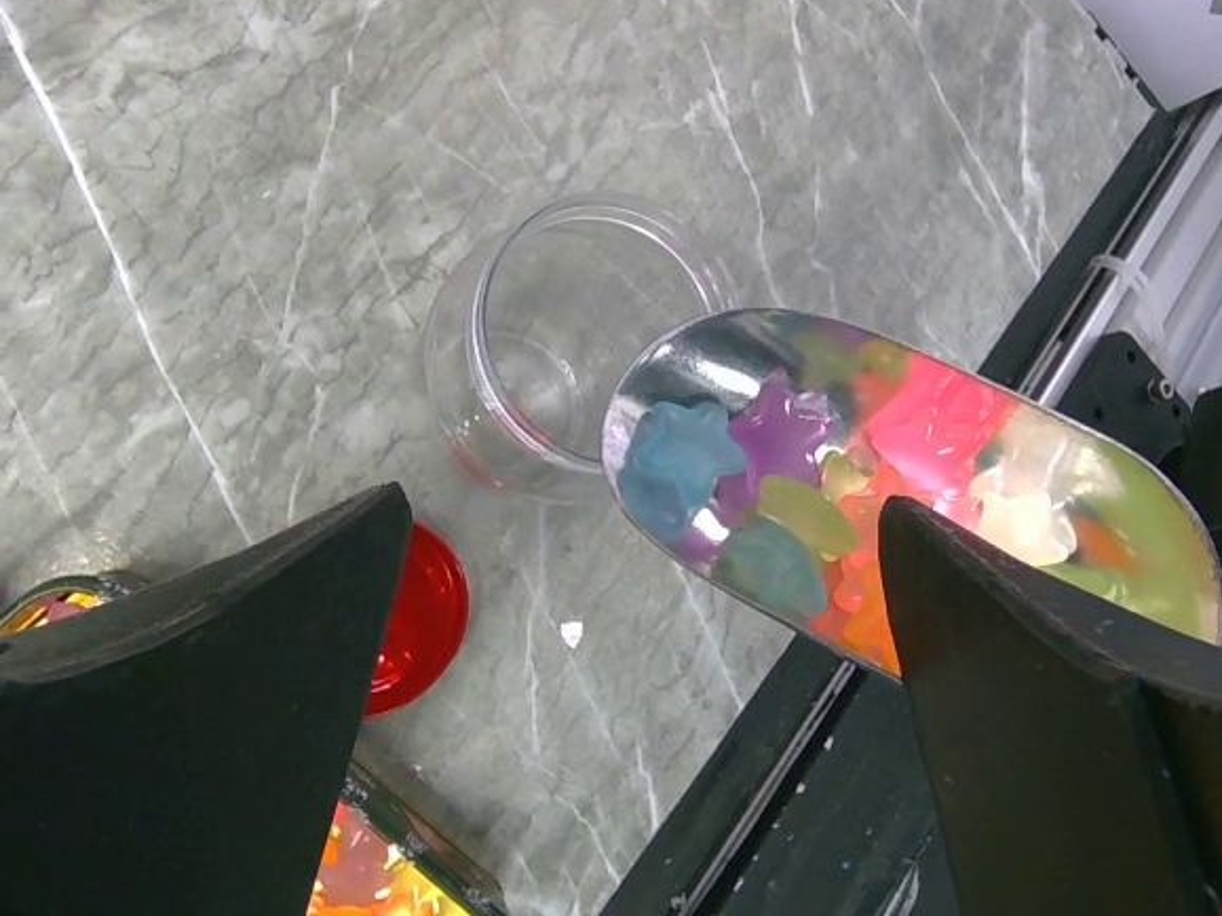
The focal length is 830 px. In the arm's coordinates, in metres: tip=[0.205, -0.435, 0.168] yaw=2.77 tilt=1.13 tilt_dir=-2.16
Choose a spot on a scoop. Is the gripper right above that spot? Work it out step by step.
Scoop: at (762, 435)
Spot straight below the gripper: (478, 543)
Offset right in the picture ≈ 0.029 m
Offset up in the picture ≈ 0.018 m
Picture right, in the arm's axes = (cos(yaw), sin(yaw)) = (cos(2.77), sin(2.77)) = (-0.932, 0.363)
Picture up, in the arm's axes = (-sin(yaw), cos(yaw)) = (-0.363, -0.932)
Move = offset right × picture right + offset up × picture up = 0.029 × (-0.932, 0.363) + 0.018 × (-0.363, -0.932) = (-0.034, -0.006) m
Target = tip + move = (0.205, -0.435) + (-0.034, -0.006) = (0.171, -0.441) m
Length of the move = √((-0.034)² + (-0.006)²) = 0.035 m
Lined up (within 0.02 m)? 0.035 ≥ 0.02, so no
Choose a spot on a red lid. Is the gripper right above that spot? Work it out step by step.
Red lid: at (429, 621)
Spot straight below the gripper: (478, 543)
Offset right in the picture ≈ -0.016 m
Offset up in the picture ≈ -0.025 m
Picture right, in the arm's axes = (cos(yaw), sin(yaw)) = (cos(2.77), sin(2.77)) = (-0.932, 0.363)
Picture up, in the arm's axes = (-sin(yaw), cos(yaw)) = (-0.363, -0.932)
Move = offset right × picture right + offset up × picture up = -0.016 × (-0.932, 0.363) + (-0.025) × (-0.363, -0.932) = (0.024, 0.017) m
Target = tip + move = (0.205, -0.435) + (0.024, 0.017) = (0.229, -0.418) m
Length of the move = √(0.024² + 0.017²) = 0.029 m
Lined up (within 0.02 m)? 0.029 ≥ 0.02, so no
